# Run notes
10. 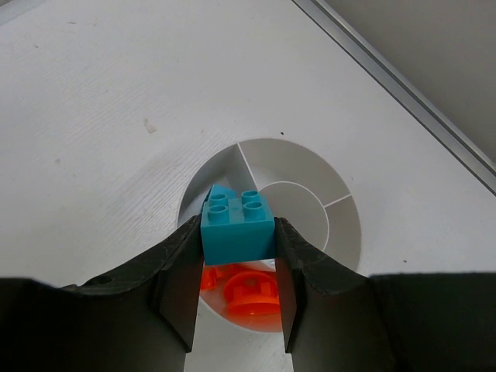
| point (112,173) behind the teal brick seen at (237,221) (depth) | 0.171 meters |
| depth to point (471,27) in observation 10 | 0.374 meters |
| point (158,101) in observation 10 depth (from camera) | 0.327 meters |
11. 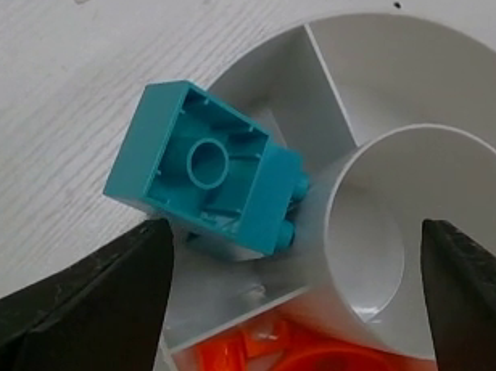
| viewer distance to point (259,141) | 0.173 meters |
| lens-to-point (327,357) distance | 0.211 meters |
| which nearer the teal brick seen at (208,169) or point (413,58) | The teal brick seen at (208,169) |
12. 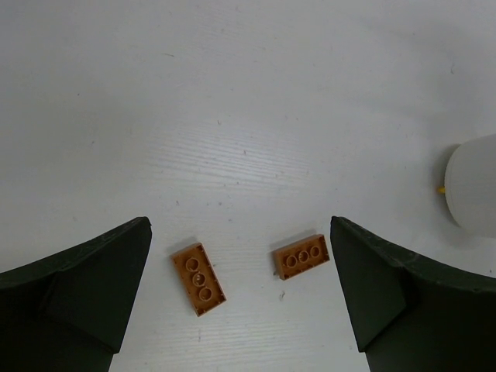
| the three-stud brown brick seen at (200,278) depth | 0.296 meters |
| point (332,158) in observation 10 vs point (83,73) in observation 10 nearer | Point (83,73) in observation 10 |
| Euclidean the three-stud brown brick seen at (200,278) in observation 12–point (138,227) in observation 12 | 0.175 meters |
